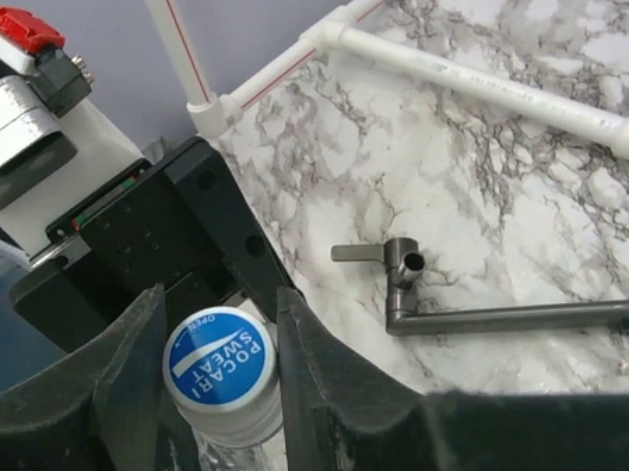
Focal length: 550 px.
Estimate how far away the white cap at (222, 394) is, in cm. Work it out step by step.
Physical size ≈ 3.5 cm
Edges: (214, 308), (227, 444)
Size in pixels = sqrt((227 - 214)^2 + (444 - 308)^2) = 137 px
Depth = focal length * physical size / size in pixels = 550 * 3.5 / 137 = 14.1 cm
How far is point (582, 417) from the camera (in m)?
0.03
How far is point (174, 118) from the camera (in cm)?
78.8
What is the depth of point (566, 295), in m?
0.42
